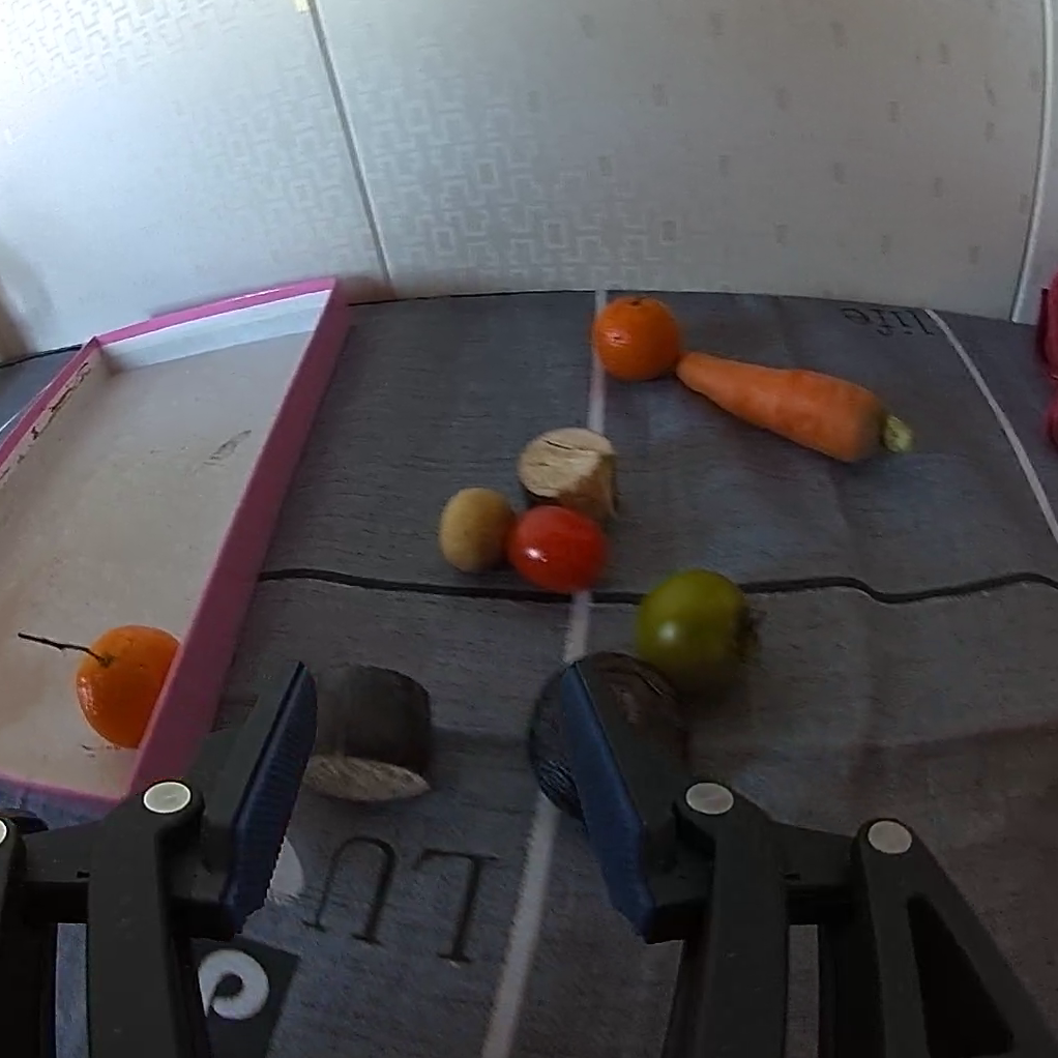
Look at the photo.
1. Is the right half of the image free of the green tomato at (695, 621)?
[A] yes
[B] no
[B]
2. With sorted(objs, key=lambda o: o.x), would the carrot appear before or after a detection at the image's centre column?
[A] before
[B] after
[B]
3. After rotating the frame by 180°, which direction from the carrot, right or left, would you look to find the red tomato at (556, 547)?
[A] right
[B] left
[A]
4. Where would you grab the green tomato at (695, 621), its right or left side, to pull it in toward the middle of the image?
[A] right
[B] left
[B]
